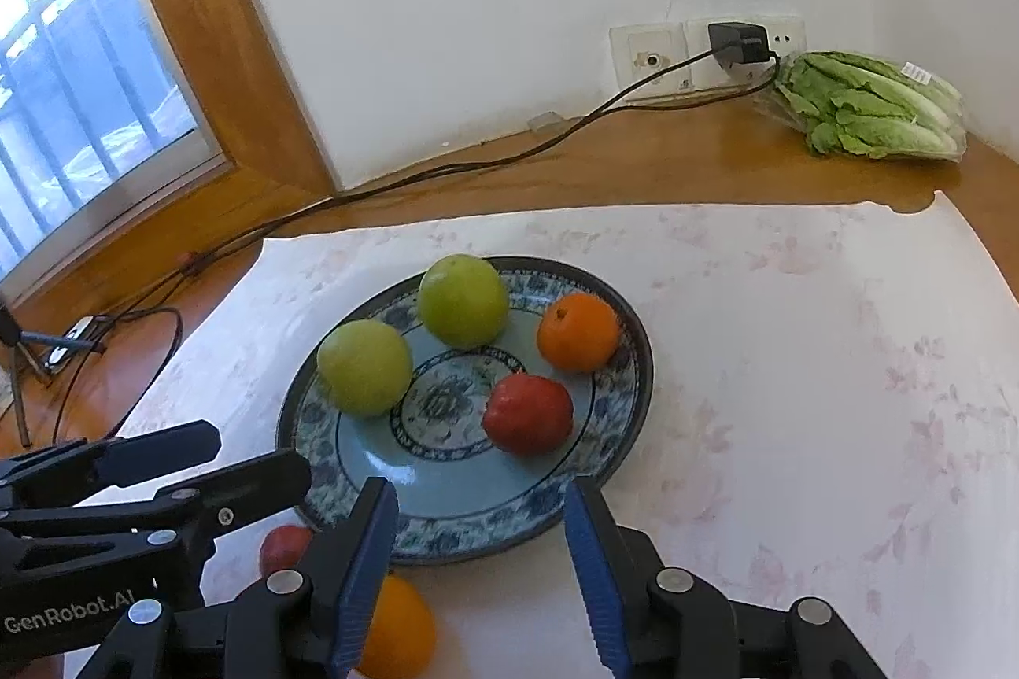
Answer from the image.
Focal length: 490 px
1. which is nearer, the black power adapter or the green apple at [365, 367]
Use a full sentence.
Comparing how far the black power adapter and the green apple at [365, 367] are from the camera, the nearer is the green apple.
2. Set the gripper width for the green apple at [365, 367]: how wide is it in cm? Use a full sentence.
From the image, the width of the green apple at [365, 367] is estimated at 4.1 centimeters.
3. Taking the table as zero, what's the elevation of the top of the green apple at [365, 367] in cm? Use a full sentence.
The top of the green apple at [365, 367] is 4.7 centimeters above the table.
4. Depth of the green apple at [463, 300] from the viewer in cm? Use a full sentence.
From the viewpoint of this photo, the green apple at [463, 300] is 22.2 centimeters away.
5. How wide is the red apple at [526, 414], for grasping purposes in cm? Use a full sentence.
The width across the red apple at [526, 414] works out to 3.3 centimeters.
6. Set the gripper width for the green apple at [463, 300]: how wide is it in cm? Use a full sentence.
From the image, the width of the green apple at [463, 300] is estimated at 4.3 centimeters.
